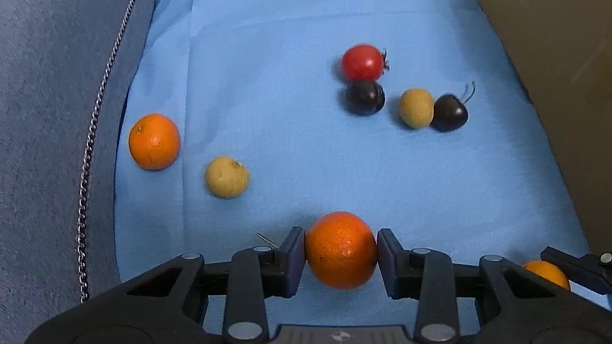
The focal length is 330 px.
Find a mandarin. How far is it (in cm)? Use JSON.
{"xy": [340, 250], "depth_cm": 13.5}
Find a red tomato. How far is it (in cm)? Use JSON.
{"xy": [362, 63], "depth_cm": 23.5}
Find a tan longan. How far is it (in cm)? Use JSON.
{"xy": [227, 177], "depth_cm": 19.1}
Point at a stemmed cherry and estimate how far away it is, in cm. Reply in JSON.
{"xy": [450, 112], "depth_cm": 22.7}
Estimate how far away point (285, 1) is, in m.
0.290
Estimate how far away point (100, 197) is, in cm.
18.4
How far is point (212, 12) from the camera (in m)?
0.279
